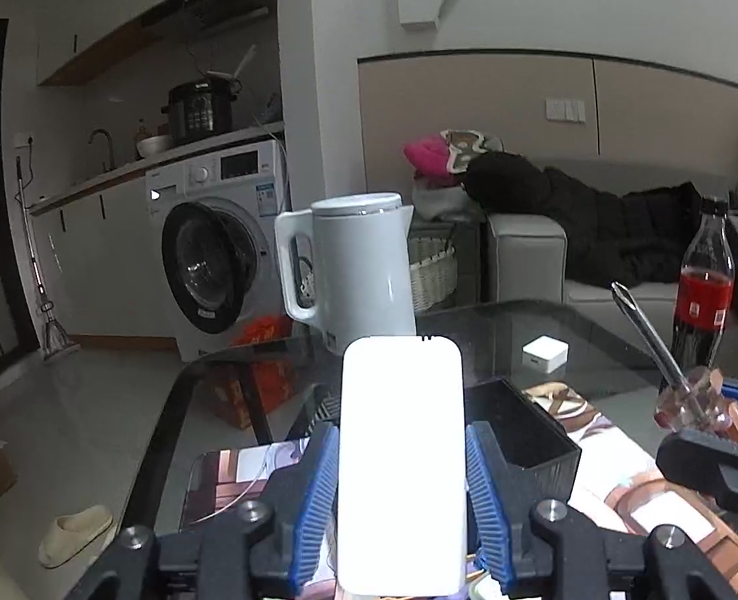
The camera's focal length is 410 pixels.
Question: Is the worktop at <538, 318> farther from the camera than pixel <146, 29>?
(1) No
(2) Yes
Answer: 1

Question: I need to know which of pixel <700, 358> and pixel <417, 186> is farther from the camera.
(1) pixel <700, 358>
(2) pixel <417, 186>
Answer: 2

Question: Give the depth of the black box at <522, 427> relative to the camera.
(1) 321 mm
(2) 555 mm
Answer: 1

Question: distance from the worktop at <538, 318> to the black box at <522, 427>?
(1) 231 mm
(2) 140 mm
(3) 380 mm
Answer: 3

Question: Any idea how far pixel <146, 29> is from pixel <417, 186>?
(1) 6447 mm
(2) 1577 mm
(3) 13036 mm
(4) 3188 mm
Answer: 2

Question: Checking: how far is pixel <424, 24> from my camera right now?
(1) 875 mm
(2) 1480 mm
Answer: 2

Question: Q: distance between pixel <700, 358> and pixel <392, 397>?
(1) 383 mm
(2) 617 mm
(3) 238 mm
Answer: 1

